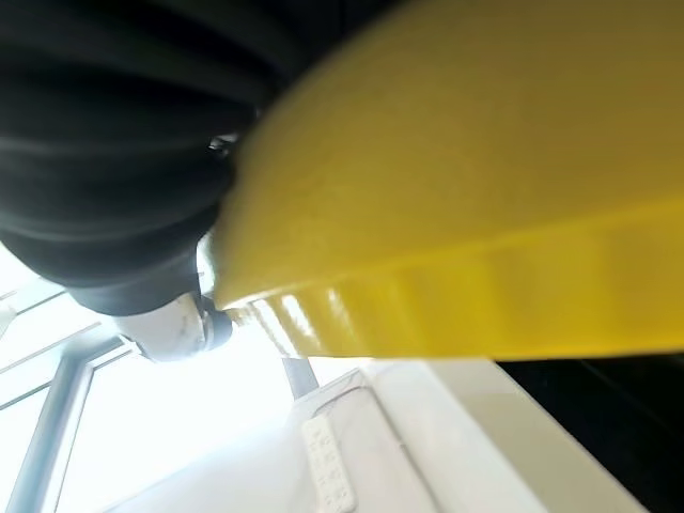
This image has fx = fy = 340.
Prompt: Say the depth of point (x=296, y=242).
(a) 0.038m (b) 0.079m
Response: (b) 0.079m

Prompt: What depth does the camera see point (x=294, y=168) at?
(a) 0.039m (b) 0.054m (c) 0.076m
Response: (c) 0.076m

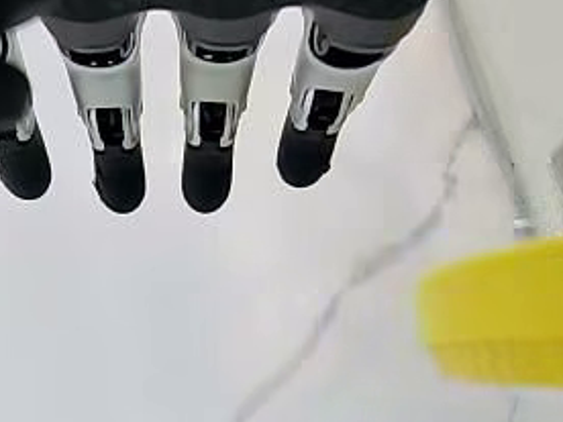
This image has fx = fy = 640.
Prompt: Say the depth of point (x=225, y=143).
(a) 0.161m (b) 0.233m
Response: (a) 0.161m

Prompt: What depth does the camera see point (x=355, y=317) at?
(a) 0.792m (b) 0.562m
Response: (b) 0.562m

